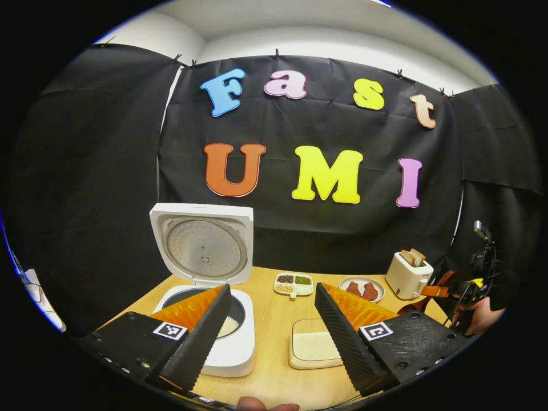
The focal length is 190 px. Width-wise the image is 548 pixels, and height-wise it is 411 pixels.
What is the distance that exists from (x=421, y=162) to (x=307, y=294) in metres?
0.912

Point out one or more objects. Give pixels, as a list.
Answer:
- white rice cooker (228, 359)
- dark wooden spoon (411, 309)

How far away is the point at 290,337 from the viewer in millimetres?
364

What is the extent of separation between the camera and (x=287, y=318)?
452 mm

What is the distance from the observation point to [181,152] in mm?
828

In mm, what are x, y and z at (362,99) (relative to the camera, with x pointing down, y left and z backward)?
(-626, -448, -702)

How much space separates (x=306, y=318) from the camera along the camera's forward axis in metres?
0.451

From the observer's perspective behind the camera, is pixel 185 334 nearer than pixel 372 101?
Yes

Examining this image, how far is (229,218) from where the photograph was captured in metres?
0.341

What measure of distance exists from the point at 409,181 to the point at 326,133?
1.661 ft

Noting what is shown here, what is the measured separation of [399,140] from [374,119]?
18.5cm

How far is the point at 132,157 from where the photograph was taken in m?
0.643

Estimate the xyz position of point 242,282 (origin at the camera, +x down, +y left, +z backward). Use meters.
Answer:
(0.214, 0.079, -0.408)

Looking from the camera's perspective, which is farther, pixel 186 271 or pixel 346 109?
pixel 346 109

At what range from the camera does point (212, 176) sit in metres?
0.855

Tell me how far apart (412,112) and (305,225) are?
0.972 m

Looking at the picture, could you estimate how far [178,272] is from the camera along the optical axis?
1.259 feet

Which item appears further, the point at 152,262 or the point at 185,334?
the point at 152,262
